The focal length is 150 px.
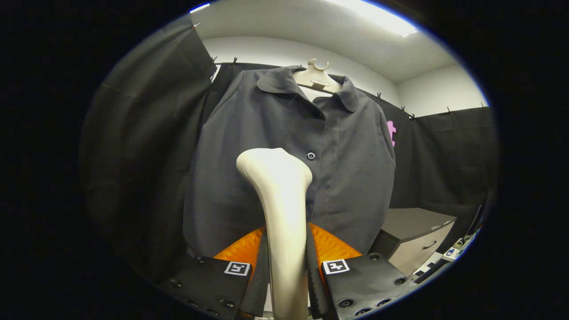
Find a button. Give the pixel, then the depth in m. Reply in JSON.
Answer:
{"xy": [311, 156], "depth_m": 0.279}

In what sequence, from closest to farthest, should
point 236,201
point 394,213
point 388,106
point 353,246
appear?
point 236,201
point 353,246
point 394,213
point 388,106

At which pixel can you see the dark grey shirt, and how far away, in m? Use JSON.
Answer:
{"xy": [346, 178], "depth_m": 0.289}

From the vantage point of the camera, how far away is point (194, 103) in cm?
79.5

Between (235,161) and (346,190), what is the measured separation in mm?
230

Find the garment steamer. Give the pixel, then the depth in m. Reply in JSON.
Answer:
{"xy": [281, 209], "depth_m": 0.115}

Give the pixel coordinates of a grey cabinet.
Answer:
[415, 240]

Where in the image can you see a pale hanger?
(316, 77)

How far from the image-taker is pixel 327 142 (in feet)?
0.953

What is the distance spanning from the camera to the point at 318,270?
0.064 m

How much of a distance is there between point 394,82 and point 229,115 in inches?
137.53

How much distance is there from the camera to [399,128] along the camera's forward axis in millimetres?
1188

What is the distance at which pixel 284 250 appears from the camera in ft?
0.312

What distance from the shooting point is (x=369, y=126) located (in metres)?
0.322

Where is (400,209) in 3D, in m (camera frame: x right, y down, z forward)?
(0.605, 0.269, 0.583)

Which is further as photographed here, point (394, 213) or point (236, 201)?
point (394, 213)

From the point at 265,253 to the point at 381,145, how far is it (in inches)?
14.70

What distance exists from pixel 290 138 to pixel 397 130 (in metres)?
1.502

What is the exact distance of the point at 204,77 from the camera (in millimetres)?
833

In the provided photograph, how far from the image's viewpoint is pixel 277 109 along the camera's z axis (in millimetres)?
280

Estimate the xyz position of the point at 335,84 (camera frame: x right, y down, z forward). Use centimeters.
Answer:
(13.1, -26.1, 33.3)

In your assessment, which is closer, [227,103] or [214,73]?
[227,103]
